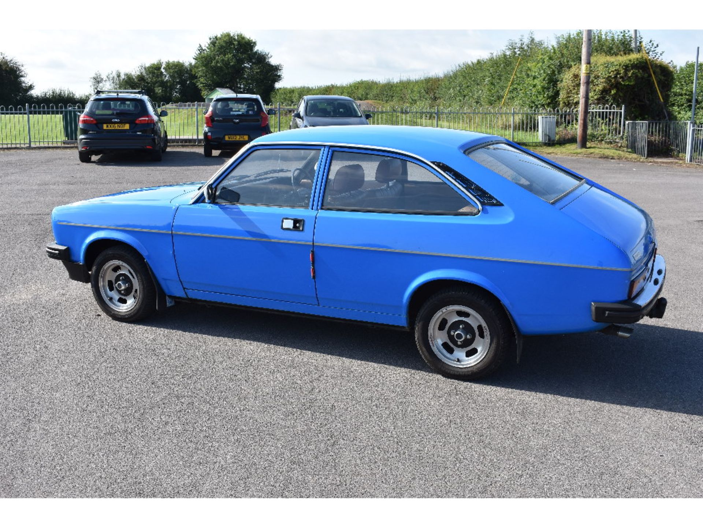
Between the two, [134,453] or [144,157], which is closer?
[134,453]

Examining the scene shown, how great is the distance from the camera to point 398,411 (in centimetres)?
436

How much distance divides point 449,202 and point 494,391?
4.07 feet

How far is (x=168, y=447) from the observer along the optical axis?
3.91 metres

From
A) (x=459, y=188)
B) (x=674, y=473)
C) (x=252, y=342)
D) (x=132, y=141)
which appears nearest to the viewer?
(x=674, y=473)

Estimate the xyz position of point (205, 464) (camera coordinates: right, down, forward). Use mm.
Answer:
(-746, 1026, 3727)

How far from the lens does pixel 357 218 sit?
16.1 feet

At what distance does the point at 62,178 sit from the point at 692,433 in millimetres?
14472

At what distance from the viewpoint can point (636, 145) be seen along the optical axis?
2270 centimetres

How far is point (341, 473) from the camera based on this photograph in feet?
11.9

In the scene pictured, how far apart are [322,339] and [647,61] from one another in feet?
74.5

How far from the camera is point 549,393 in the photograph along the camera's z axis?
462 centimetres

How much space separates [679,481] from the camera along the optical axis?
3529 millimetres

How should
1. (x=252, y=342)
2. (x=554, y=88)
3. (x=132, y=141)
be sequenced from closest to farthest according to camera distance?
(x=252, y=342)
(x=132, y=141)
(x=554, y=88)

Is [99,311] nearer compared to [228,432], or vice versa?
[228,432]

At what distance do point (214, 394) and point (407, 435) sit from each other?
130cm

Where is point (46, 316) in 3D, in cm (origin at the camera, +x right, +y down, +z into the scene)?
(-256, 45, 614)

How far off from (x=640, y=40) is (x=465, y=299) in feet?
91.6

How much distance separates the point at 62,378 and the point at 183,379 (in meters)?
0.81

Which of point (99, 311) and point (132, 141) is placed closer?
point (99, 311)

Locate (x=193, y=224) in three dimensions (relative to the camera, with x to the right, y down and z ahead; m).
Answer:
(-1.17, -0.29, 5.43)

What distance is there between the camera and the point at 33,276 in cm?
745

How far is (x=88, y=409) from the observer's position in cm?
439
